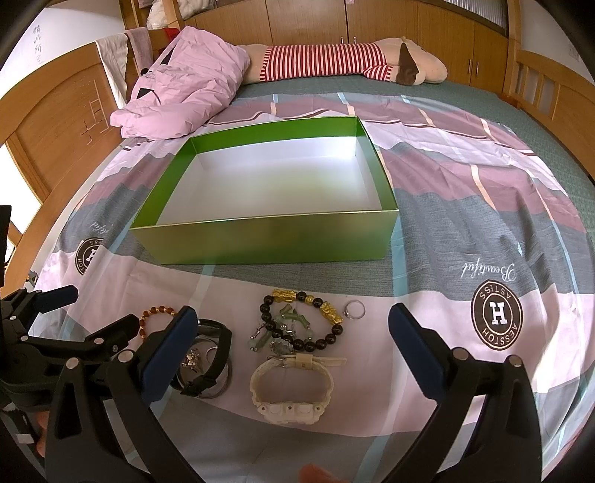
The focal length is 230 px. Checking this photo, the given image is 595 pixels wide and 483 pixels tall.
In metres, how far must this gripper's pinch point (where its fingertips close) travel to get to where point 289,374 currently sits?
0.09

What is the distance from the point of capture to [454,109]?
0.45m

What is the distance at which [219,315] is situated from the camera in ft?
0.70

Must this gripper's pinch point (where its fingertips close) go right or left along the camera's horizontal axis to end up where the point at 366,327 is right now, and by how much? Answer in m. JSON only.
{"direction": "right", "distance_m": 0.064}

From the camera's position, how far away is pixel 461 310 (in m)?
0.18

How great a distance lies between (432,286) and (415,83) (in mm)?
904

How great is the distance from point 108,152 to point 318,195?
0.74 metres

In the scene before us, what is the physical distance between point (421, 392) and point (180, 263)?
29.0cm

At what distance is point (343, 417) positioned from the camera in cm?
14.3

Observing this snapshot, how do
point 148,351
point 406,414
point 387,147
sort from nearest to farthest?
point 148,351 → point 406,414 → point 387,147

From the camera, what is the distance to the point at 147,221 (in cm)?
24.1

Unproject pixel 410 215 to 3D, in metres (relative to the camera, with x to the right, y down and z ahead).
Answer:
(0.144, -0.033, 0.257)

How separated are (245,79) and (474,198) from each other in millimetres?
928

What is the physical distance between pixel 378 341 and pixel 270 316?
101 mm

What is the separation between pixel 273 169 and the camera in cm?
34.8

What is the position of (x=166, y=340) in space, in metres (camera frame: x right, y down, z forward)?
(-0.049, 0.038, 0.072)

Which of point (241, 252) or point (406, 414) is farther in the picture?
point (241, 252)

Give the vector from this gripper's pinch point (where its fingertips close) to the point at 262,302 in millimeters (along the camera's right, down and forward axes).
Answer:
(-32, 23, 90)

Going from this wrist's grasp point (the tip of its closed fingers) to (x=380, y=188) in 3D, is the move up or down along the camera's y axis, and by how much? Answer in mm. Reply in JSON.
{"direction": "up", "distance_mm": 93}

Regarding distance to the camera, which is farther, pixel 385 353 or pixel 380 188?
pixel 380 188

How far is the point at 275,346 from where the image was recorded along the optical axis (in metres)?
0.19

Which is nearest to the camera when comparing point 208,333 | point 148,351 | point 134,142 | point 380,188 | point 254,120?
point 148,351

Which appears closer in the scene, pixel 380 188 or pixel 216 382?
pixel 216 382

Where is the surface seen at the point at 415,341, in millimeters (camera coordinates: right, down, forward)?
(48, 40, 76)

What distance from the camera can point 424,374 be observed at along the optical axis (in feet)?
0.21

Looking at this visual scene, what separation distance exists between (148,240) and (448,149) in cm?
52.1

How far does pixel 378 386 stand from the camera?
154 mm
